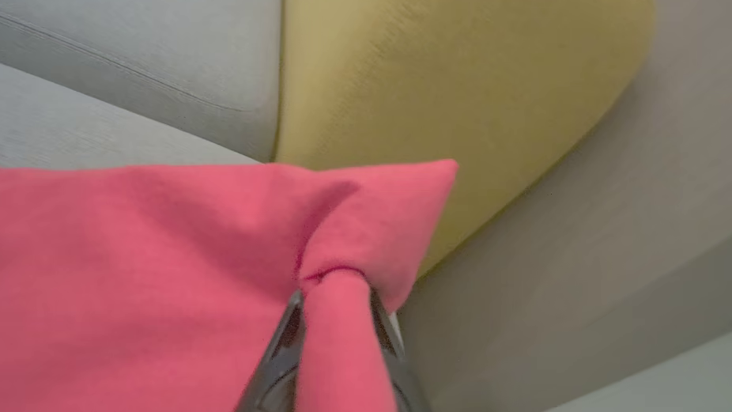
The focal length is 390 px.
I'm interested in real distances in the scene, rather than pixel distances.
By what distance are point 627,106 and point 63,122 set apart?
58.0 centimetres

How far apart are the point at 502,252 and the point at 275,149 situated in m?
0.346

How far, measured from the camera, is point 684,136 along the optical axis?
438mm

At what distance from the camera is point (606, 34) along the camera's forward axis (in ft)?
1.424

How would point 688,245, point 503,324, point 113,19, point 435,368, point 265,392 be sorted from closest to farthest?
1. point 265,392
2. point 688,245
3. point 113,19
4. point 503,324
5. point 435,368

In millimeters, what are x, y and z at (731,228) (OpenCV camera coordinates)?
(332, 21, 373)

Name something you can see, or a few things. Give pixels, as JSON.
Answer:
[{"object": "red garment", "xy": [60, 307]}]

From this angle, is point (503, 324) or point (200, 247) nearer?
point (200, 247)

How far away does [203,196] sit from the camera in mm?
113

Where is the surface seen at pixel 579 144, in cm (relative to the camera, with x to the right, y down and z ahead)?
(26.8, -7.6, 53.2)

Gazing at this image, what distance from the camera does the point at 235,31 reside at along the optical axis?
0.610 metres

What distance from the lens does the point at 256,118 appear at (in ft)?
1.704

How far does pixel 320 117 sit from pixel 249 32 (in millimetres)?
275

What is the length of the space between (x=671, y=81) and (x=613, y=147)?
84 mm

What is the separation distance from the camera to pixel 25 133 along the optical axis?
251 millimetres

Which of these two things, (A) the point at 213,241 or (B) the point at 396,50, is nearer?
(A) the point at 213,241

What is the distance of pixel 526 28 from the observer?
0.408m

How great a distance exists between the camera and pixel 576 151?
0.530 m
